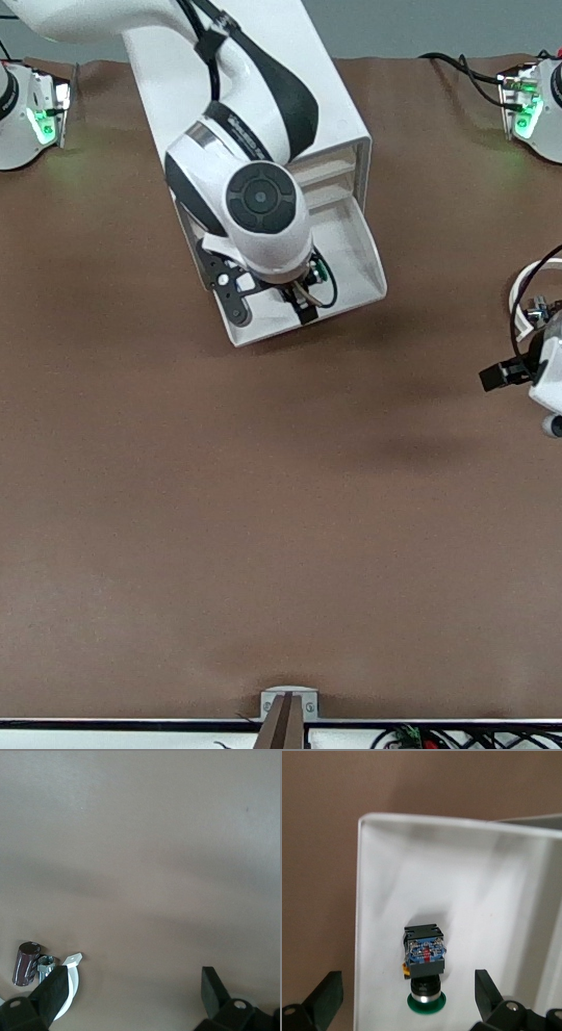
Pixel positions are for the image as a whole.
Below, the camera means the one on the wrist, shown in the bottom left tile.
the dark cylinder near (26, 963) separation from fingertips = 23.4 cm.
